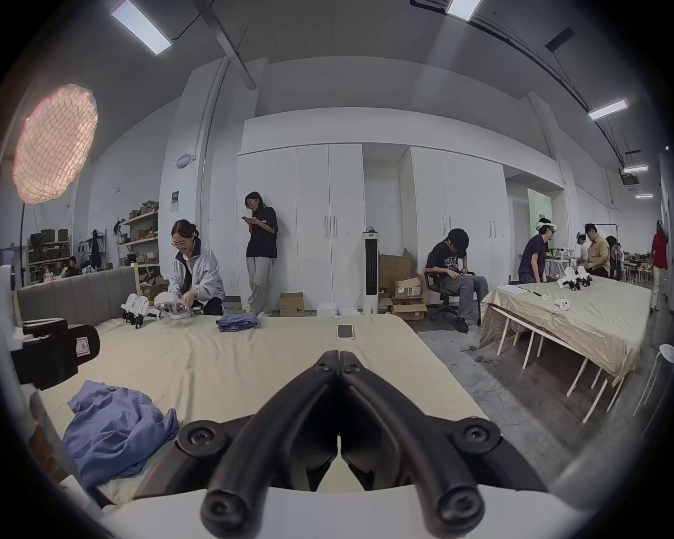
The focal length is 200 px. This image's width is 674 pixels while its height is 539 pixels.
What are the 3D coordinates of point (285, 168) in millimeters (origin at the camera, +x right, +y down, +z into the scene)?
(-704, -1405, 2482)

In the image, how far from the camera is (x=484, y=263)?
2595 mm

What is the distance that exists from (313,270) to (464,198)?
8.184 feet

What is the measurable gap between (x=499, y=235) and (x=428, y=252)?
56.63 inches

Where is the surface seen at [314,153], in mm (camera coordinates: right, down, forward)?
(-310, -1609, 2457)

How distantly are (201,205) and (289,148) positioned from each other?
1750mm

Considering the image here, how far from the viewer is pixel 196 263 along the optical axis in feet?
4.083

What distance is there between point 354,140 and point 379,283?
2.065 meters

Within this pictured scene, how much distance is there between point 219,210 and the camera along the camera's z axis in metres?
2.947

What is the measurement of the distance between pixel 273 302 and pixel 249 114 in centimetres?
342.5

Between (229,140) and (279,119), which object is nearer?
(279,119)

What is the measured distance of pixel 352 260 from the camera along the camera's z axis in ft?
8.564

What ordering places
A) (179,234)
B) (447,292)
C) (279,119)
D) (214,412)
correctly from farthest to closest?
(279,119), (447,292), (179,234), (214,412)

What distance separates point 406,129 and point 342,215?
67.92 inches

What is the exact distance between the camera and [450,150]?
2.430 meters

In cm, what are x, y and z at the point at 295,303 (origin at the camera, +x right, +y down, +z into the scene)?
(-51.0, 40.9, 240.3)

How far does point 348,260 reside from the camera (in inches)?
102.77

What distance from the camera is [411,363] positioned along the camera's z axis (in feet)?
2.039

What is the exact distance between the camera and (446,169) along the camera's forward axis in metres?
2.456

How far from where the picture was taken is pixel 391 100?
2.615m

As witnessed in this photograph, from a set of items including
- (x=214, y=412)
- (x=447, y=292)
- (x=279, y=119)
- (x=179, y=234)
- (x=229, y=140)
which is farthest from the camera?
(x=229, y=140)

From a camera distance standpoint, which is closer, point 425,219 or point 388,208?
point 425,219
